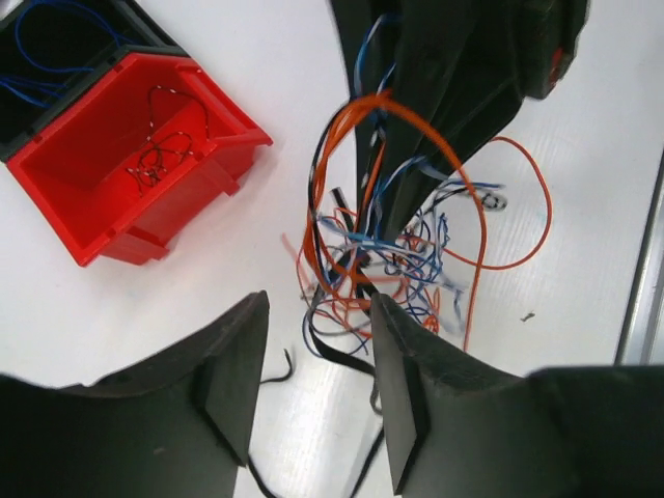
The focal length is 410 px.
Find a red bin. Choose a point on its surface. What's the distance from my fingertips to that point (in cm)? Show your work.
Where the fingertips would meet: at (319, 299), depth: about 14.9 cm
Red bin: at (118, 173), depth: about 39.9 cm
Forward = object depth - fingertip depth = 39.9 - 14.9 = 25.0 cm
Right of the fingertips: about -20.8 cm
Down from the fingertips: about -9.6 cm
Straight-line distance = sqrt(forward^2 + right^2 + down^2) = sqrt(25.0^2 + (-20.8)^2 + (-9.6)^2) = 33.9 cm
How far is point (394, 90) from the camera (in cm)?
12.7
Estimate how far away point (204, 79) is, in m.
0.371
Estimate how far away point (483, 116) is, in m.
0.158
